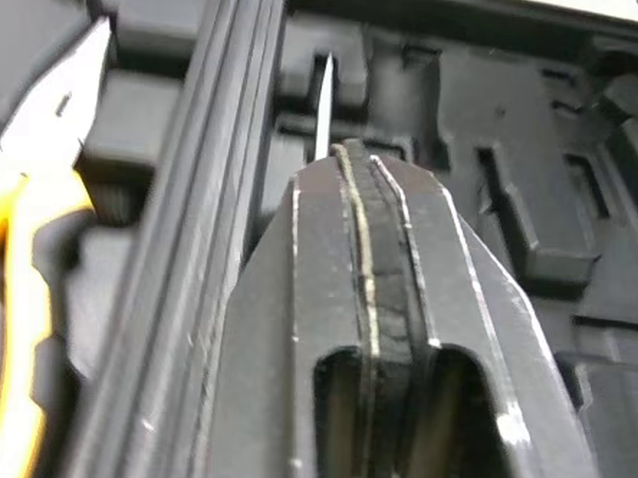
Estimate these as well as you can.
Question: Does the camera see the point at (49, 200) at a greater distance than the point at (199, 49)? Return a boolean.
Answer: false

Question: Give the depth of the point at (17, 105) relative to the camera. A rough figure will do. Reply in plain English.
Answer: It's 16 centimeters away.

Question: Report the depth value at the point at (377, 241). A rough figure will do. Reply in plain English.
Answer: 7 centimeters from the camera.

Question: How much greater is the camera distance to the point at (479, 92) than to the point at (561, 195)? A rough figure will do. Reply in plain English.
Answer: 3 centimeters farther.

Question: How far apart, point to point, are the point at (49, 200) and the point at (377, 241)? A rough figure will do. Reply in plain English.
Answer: About 10 centimeters, straight-line.

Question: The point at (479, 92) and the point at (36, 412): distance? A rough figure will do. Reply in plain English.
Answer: About 16 centimeters, straight-line.

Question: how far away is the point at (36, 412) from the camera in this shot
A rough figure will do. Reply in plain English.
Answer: 11 centimeters from the camera.

